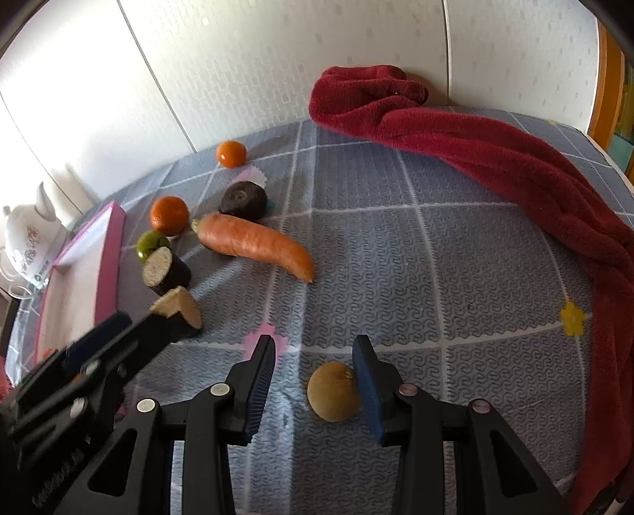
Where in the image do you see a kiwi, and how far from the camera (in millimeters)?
(334, 392), 98 millimeters

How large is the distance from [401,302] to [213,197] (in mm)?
212

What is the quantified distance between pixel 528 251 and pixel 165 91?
454 millimetres

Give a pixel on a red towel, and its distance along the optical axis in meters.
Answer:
(504, 164), 0.146 meters

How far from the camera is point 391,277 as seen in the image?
0.149m

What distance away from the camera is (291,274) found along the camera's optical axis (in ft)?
0.548

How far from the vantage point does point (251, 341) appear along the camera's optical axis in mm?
144

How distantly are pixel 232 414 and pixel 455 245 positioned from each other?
159 millimetres

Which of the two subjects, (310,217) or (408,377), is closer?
(408,377)

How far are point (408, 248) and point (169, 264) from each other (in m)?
0.170

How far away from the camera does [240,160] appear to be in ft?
0.859

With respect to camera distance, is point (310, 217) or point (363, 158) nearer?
point (310, 217)

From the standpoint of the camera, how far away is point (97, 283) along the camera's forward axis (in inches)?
6.97

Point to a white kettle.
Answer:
(24, 242)

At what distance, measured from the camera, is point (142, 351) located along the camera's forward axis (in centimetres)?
8.9

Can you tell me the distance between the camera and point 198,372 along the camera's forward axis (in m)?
0.138

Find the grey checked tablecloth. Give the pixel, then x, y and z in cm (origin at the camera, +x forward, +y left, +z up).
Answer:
[441, 275], at (14.2, -7.7, -1.0)

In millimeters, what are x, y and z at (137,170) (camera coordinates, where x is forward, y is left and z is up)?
(356, 325, 166)

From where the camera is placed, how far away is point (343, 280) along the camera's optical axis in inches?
6.13

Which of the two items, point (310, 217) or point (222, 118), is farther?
point (222, 118)

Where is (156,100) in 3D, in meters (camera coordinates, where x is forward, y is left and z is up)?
(0.266, 0.235, 0.239)
